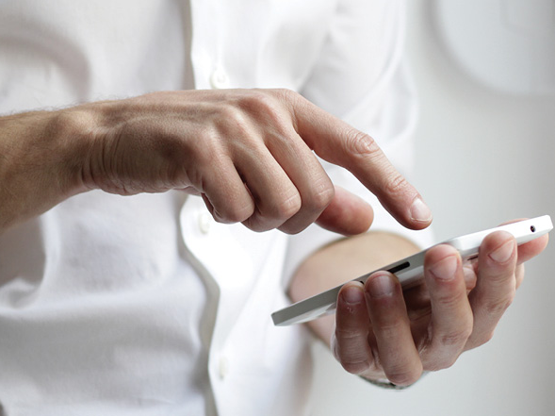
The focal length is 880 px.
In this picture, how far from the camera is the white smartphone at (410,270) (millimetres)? 396 millimetres
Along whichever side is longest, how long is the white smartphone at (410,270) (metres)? 0.13 metres
